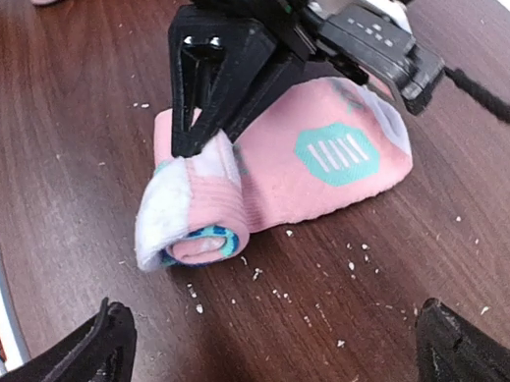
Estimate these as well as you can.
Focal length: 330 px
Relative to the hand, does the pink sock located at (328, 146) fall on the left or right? right
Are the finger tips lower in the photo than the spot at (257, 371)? no
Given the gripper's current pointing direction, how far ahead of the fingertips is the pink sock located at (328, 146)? about 0.131 m
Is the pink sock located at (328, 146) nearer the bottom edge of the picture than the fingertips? no
